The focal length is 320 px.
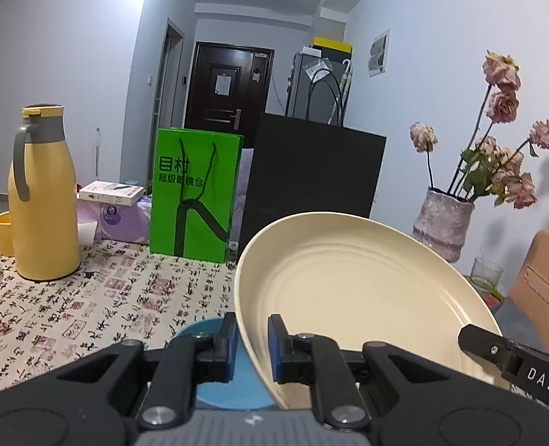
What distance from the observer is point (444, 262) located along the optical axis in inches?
9.57

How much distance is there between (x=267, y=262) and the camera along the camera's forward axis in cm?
20.8

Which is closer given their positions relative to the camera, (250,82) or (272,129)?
(272,129)

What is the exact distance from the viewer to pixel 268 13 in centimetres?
419.7

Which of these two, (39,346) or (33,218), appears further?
(33,218)

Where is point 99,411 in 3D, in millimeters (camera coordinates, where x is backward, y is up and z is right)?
(-51, -38, -36)

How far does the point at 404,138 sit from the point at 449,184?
1.959 feet

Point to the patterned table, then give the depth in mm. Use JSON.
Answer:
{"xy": [82, 300], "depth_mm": 483}

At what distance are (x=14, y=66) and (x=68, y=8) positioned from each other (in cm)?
86.7

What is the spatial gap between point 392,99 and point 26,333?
226.8 cm

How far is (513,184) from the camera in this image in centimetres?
55.9

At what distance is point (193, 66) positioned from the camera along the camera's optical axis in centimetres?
466.3

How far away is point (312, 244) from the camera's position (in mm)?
240

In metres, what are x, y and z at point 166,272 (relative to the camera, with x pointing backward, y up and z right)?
(-0.637, -0.101, -0.221)

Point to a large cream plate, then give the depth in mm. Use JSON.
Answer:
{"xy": [364, 295], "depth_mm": 223}

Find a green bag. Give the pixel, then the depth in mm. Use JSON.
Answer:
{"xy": [193, 200], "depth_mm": 685}

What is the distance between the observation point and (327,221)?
0.249m

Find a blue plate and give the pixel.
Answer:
[212, 386]

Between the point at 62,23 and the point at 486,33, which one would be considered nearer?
the point at 486,33

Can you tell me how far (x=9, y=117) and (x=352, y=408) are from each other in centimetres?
390.9

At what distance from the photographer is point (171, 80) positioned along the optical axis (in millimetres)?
4088

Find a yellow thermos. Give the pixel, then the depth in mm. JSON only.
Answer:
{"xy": [41, 196], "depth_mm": 458}
